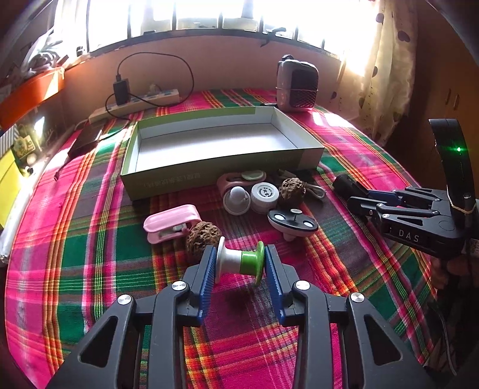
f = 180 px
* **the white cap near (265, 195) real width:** 25 mm
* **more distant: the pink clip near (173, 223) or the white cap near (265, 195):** The white cap
